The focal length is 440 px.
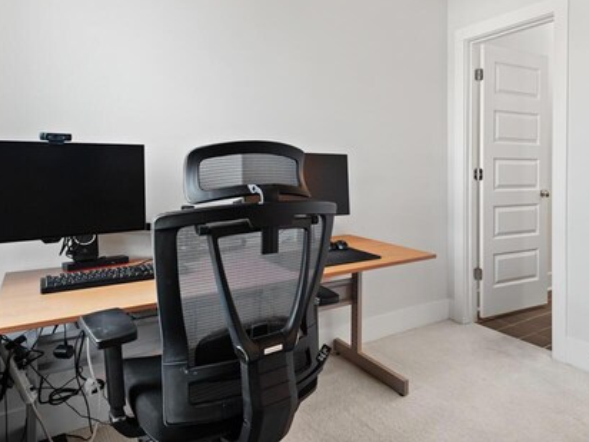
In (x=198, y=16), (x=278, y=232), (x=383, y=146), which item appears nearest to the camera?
(x=278, y=232)

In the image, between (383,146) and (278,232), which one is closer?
(278,232)

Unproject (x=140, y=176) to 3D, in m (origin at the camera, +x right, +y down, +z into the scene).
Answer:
(-0.67, -0.20, 2.09)

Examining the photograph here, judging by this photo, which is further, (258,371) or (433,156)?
(433,156)

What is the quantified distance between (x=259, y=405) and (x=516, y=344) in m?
2.28

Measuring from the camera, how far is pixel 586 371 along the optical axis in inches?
94.5

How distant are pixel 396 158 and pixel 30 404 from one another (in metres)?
2.33

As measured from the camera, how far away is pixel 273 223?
45.9 inches

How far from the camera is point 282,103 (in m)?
2.60

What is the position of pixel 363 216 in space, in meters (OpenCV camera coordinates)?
(0.47, -0.03, 2.94)

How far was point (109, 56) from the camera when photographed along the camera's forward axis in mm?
2157

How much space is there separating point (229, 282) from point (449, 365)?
1903 mm

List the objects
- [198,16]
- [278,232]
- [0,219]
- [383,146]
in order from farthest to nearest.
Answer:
[383,146]
[198,16]
[0,219]
[278,232]

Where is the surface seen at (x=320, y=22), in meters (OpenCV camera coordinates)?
(0.17, -1.23, 2.67)

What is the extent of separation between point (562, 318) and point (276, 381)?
2098 millimetres

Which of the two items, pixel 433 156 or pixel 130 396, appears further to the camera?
pixel 433 156

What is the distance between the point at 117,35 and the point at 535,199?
3.13 metres

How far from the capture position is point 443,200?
3.25 m

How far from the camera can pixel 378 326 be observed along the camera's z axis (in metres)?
3.04

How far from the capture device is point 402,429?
2004 millimetres

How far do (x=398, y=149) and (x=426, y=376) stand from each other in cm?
148

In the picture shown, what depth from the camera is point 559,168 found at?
8.04ft

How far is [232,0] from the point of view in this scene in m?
2.40
